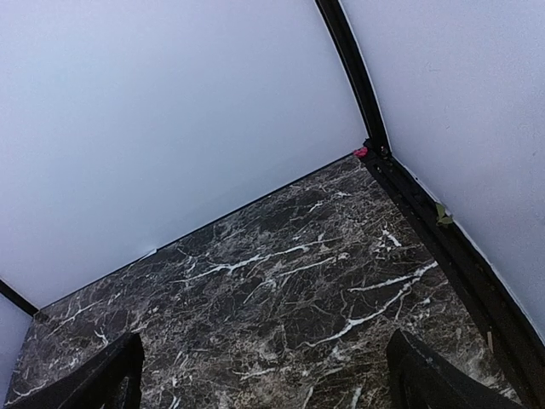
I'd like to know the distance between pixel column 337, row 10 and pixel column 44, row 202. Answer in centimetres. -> 73.4cm or so.
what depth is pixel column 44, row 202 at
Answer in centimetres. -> Depth: 56.0cm.
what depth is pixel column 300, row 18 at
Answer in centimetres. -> 42.3cm from the camera.
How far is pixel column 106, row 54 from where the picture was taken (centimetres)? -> Approximately 41.4cm.
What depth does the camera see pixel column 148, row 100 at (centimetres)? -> The depth is 47.5cm.
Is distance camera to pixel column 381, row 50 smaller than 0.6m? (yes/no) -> yes
